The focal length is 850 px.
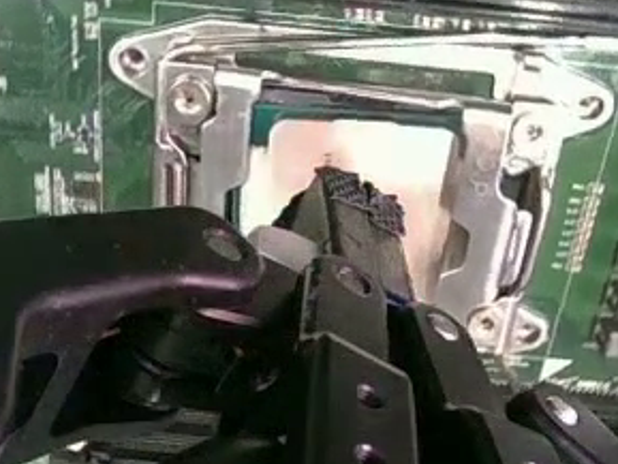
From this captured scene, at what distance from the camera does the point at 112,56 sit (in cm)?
17.1

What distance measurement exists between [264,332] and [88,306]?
29 millimetres

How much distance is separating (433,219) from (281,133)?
37 millimetres

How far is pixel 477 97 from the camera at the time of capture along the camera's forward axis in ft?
0.570

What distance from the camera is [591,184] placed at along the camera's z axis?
0.185m

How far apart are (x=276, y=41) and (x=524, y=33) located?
0.160 ft

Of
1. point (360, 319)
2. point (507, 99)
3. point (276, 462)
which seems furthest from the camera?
point (507, 99)

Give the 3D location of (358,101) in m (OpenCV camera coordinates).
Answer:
(0.010, -0.026, 0.172)

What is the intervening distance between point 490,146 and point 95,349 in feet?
0.315

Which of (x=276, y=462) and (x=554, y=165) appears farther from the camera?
(x=554, y=165)

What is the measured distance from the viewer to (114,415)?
4.01 inches

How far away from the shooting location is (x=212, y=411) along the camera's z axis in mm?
110

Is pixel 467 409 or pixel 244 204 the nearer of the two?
pixel 467 409

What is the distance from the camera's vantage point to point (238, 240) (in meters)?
0.118

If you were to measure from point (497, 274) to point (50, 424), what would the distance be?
0.353ft

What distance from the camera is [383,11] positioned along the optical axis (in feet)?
0.548

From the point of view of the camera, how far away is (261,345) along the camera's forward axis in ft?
0.369

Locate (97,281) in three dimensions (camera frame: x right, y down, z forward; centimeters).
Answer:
(-2.3, 0.5, 9.1)

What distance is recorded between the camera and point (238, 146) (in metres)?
0.174

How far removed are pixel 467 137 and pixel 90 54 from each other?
78 mm

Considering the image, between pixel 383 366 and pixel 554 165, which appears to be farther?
pixel 554 165

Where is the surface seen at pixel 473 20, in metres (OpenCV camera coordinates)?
(0.032, -0.041, 0.168)

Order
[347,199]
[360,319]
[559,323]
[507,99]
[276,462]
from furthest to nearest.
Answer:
[559,323] → [507,99] → [347,199] → [360,319] → [276,462]
